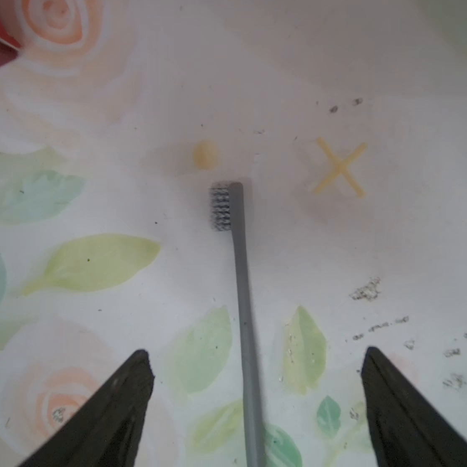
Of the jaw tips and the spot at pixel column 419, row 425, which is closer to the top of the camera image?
the jaw tips
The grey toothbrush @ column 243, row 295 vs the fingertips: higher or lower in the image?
higher
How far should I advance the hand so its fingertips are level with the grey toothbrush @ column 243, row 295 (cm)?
4.3 centimetres
